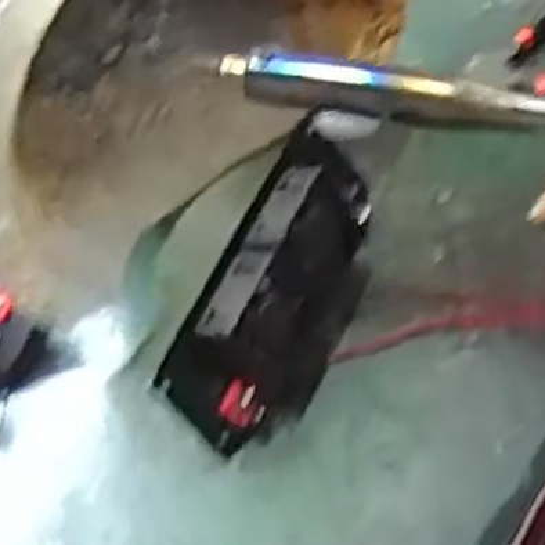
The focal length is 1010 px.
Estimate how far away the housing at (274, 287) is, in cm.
41.2
